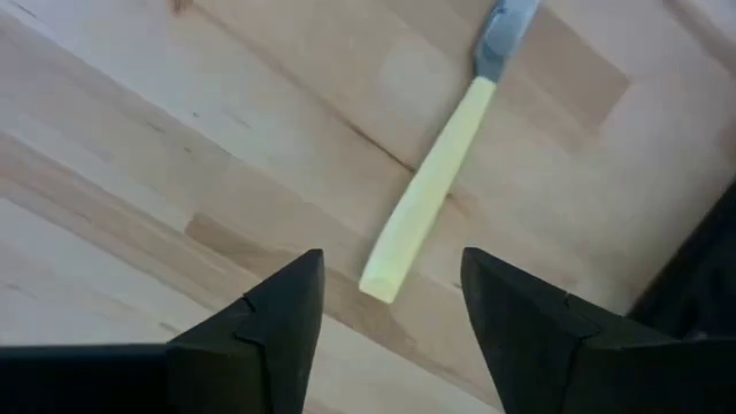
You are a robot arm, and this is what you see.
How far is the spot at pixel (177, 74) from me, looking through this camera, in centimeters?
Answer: It's roughly 16 cm from the lens.
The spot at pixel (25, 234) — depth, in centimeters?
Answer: 17 cm.
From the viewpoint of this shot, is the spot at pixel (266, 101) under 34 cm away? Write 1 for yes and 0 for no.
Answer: 1
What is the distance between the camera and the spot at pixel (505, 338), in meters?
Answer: I'd estimate 0.08 m.
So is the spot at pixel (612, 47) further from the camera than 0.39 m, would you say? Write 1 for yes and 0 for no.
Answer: 0
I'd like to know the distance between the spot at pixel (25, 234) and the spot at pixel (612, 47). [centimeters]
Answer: My estimate is 28 cm.
